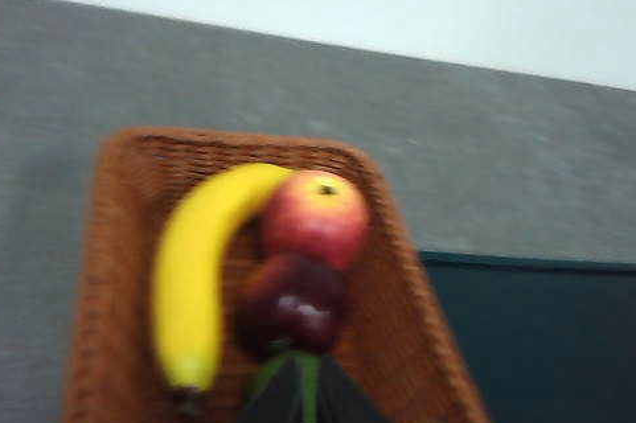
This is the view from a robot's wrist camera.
With the camera's leftward direction counted as positive, is the sideways correction the gripper needs to line up with the banana negative or positive?
A. positive B. negative
A

Turned upside down, would this picture show the banana on the gripper's right?
A. no B. yes
B

